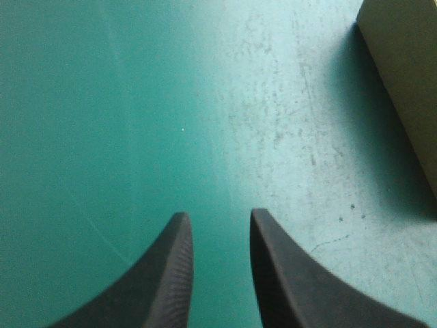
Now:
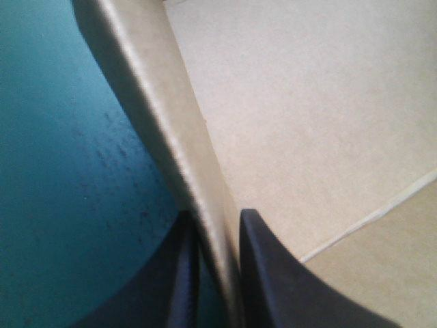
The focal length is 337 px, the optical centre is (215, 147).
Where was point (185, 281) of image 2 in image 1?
on the gripper
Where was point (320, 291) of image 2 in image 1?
on the gripper
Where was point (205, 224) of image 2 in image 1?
moved
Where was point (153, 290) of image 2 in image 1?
on the gripper
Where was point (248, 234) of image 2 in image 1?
on the gripper
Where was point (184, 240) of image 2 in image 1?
on the gripper
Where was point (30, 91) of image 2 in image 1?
out of view
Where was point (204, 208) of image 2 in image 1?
moved
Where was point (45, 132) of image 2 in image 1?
out of view
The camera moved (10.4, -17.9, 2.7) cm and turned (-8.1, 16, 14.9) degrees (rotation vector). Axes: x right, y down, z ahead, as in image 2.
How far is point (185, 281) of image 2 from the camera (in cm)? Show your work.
Same point in image 1: it moves with the camera, so can't triangulate
Depth ~ 7.8 cm
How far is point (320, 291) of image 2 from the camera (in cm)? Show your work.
Same point in image 1: it moves with the camera, so can't triangulate
Depth ~ 6.9 cm
